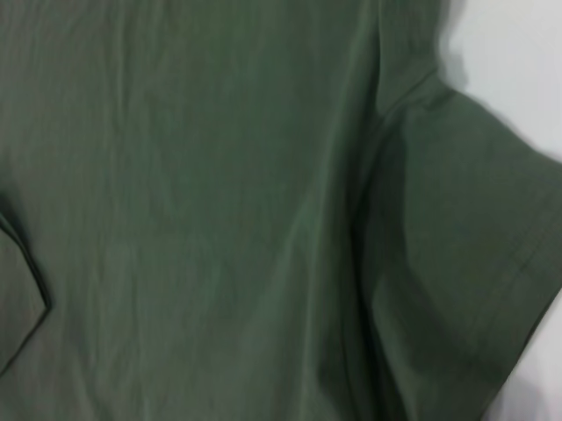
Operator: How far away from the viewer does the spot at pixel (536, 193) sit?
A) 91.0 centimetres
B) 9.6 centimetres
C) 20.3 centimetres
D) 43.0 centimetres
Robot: C
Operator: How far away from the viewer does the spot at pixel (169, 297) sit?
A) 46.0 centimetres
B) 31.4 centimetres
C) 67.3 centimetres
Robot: B
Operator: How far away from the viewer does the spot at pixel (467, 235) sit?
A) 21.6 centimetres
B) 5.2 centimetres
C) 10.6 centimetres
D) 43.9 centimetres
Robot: A
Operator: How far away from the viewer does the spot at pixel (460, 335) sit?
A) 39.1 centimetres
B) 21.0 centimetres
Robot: B
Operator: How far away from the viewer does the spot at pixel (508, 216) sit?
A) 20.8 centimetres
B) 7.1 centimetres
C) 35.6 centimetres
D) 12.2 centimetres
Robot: A
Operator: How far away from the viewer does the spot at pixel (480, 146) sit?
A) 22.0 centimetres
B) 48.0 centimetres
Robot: A
